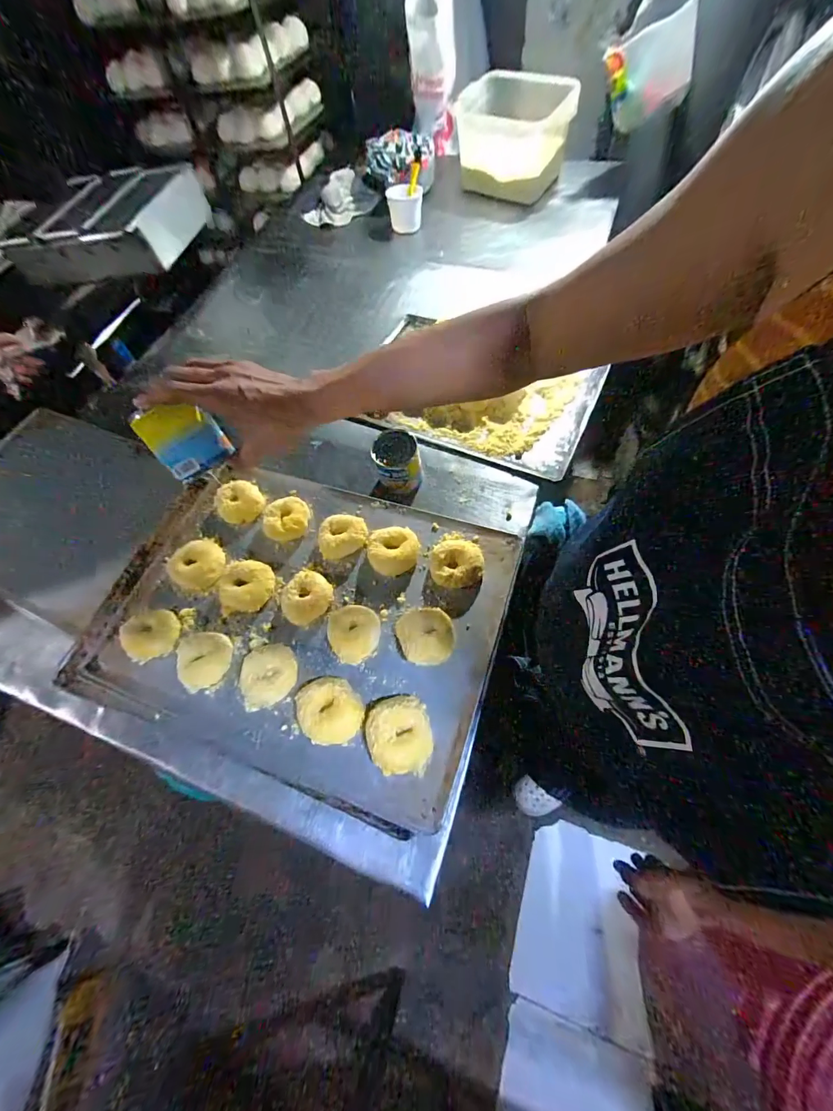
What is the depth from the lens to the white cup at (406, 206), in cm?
104.0
